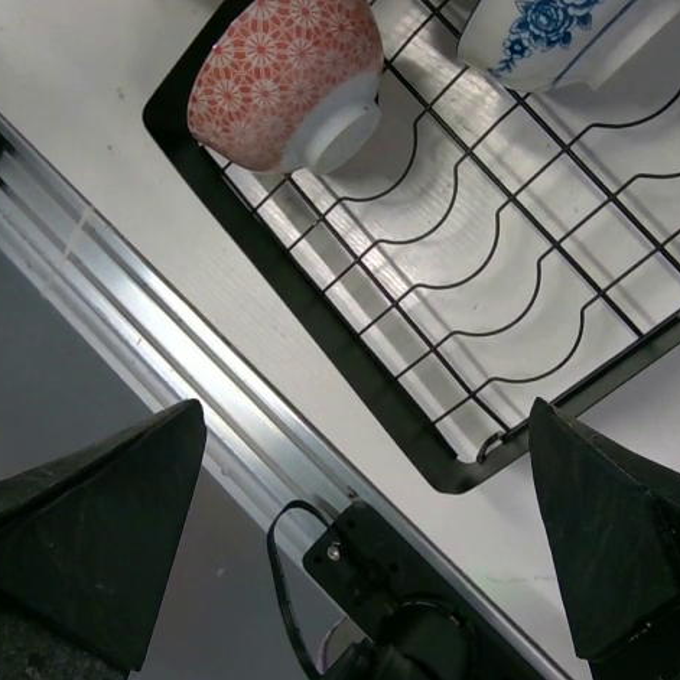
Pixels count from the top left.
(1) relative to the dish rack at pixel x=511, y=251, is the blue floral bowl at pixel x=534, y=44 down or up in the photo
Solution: Up
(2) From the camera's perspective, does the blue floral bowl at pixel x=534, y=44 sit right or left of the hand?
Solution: Right
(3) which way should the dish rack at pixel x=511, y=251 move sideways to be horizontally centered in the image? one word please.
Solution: Left
